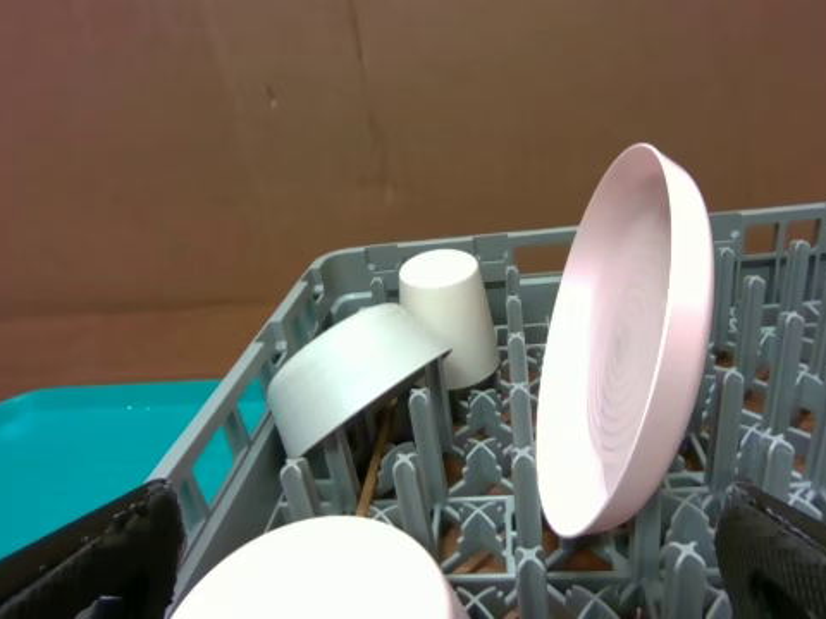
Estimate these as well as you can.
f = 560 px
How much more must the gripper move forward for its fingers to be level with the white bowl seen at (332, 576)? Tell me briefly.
Looks like 2.6in.

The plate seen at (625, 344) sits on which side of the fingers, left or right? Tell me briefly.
The plate seen at (625, 344)? right.

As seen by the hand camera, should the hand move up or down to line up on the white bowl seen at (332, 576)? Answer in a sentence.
Head down to aim at the white bowl seen at (332, 576).

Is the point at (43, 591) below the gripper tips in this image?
Yes.

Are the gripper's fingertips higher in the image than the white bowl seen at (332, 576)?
Yes.

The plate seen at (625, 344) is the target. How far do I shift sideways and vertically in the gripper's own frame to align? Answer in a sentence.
Aligning the claw with the plate seen at (625, 344) in gripper coordinates takes 3.7in to the right and 2.7in down.

